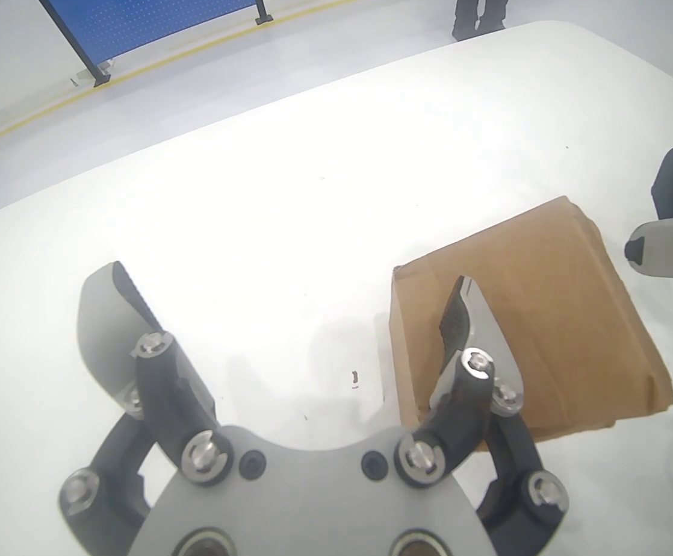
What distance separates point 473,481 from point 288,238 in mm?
231

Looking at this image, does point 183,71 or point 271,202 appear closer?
point 271,202

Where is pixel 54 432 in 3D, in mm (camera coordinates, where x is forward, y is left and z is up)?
(212, 232, -128)

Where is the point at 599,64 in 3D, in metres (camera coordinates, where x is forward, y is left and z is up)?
(0.359, -0.353, 0.284)

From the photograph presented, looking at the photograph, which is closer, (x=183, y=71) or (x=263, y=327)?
(x=263, y=327)

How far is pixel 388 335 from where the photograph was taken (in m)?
0.22

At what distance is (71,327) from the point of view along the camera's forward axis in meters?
0.26

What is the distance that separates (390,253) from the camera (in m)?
0.26

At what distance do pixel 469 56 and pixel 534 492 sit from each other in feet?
1.68

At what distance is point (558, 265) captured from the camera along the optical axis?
114 millimetres

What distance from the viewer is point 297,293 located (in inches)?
9.85

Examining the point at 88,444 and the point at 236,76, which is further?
the point at 236,76

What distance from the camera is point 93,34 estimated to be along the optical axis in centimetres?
199.3

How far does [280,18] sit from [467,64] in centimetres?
284.2

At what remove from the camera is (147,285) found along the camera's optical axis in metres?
0.27

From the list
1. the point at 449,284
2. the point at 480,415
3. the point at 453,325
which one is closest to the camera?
the point at 480,415

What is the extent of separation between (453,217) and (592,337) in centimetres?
18.5

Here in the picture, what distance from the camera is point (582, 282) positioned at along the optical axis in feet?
0.35

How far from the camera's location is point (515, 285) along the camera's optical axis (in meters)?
0.12

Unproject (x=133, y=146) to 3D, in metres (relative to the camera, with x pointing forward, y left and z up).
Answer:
(1.714, 1.317, 0.853)

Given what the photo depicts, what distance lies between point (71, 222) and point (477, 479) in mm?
492

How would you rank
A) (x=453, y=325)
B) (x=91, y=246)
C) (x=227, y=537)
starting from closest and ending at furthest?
(x=227, y=537) → (x=453, y=325) → (x=91, y=246)

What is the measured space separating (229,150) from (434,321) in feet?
1.13
